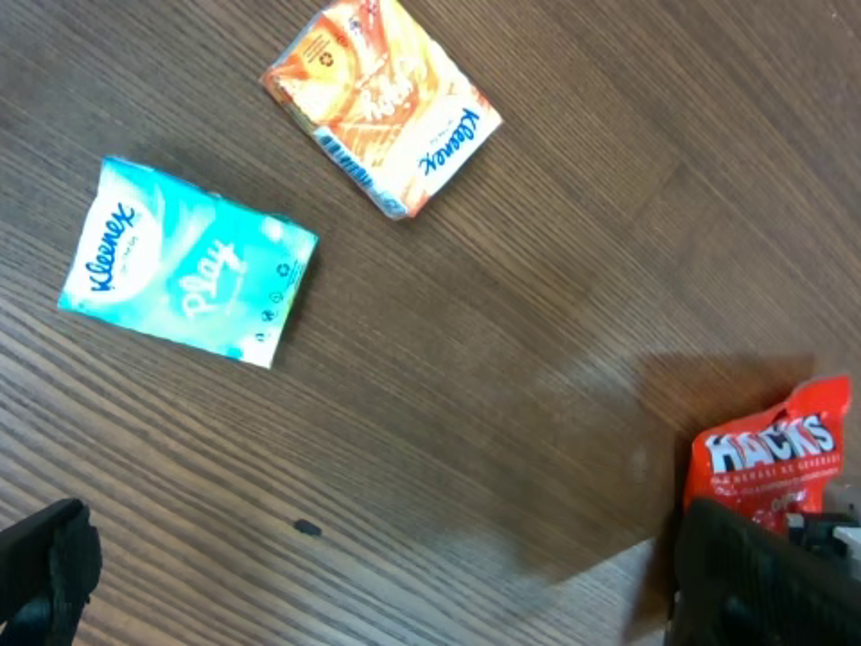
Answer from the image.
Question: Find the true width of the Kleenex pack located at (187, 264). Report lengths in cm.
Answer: About 7.0 cm.

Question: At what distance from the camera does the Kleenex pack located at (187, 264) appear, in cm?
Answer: About 19.1 cm.

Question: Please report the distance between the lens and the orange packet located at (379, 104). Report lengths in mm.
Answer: About 204 mm.

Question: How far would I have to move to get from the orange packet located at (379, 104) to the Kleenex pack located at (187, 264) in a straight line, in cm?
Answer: About 8.6 cm.

